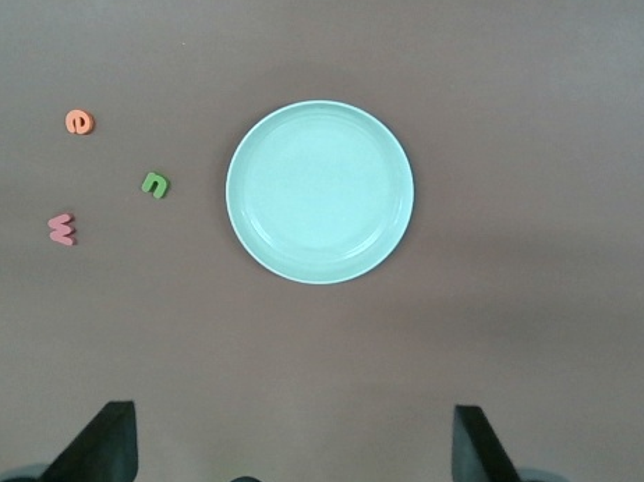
Give me the depth of pixel 205,120.
Approximately 57 cm.
How far is pixel 48,339 from me, looking through this camera?
Approximately 64 cm.
How far away from the viewer does pixel 91,56 sit?
Approximately 55 cm.
